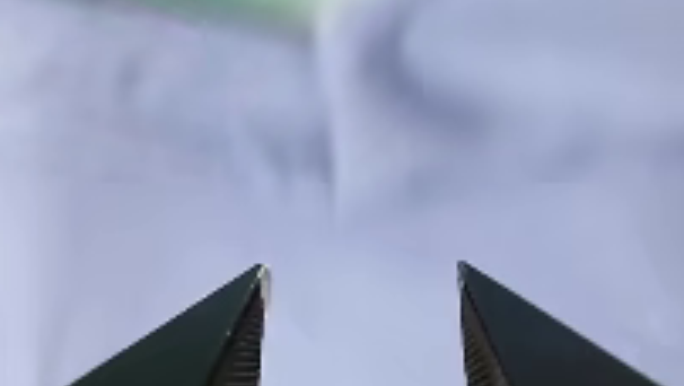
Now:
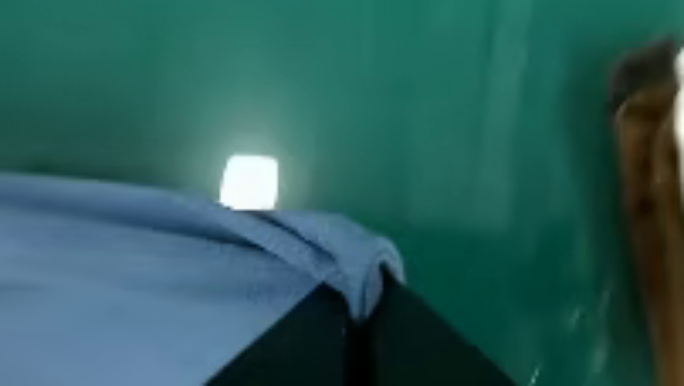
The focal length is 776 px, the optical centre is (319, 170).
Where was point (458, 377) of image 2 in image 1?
on the gripper
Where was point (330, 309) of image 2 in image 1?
on the gripper
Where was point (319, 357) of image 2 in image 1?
on the gripper
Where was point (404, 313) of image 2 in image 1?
on the gripper
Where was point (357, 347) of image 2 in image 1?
on the gripper
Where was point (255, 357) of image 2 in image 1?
on the gripper
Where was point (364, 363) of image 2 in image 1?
on the gripper
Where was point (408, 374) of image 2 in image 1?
on the gripper
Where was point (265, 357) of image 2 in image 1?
on the gripper
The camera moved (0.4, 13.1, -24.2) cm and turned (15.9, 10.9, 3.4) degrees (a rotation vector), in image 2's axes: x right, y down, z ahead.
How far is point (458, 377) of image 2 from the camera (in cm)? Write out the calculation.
Match in image 1: it moves with the camera, so can't triangulate
Estimated depth ~ 11.6 cm
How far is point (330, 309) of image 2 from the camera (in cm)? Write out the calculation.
Match in image 1: it moves with the camera, so can't triangulate
Estimated depth ~ 14.1 cm
